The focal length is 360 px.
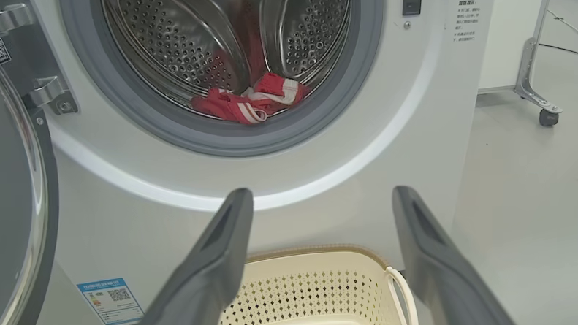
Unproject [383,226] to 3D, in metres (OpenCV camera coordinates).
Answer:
(0.153, 0.102, 0.559)

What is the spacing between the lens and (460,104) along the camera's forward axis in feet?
1.435

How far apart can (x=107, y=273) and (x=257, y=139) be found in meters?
0.295

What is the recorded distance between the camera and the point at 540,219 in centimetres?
75.0

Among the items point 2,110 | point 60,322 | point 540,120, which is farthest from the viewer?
point 540,120

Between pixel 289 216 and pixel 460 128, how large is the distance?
10.65 inches

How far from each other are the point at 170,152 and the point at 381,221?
1.073ft

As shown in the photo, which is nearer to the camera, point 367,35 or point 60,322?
point 367,35

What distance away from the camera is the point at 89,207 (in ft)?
1.543

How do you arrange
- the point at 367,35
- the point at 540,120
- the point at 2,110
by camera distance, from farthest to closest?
the point at 540,120 > the point at 367,35 > the point at 2,110

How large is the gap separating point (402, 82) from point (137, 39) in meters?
0.317

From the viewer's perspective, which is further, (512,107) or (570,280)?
(512,107)

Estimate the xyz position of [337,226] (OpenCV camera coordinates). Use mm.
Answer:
(76, 99, 552)

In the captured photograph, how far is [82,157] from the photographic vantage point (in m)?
0.443

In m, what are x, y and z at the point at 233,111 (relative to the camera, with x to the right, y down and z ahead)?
(-0.070, -0.066, 0.463)

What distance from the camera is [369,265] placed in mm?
509

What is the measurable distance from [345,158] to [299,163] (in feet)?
0.209

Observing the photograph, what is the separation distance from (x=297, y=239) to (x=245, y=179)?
13.8cm

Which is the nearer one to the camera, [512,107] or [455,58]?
[455,58]

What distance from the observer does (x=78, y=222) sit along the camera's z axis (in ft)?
1.570

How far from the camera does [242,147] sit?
47.2cm

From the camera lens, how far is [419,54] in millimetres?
415

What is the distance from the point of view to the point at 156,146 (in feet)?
1.498
